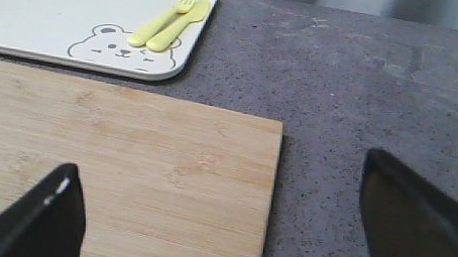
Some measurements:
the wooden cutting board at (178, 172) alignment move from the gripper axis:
left 3.3 cm and down 13.4 cm
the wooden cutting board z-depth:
36.1 cm
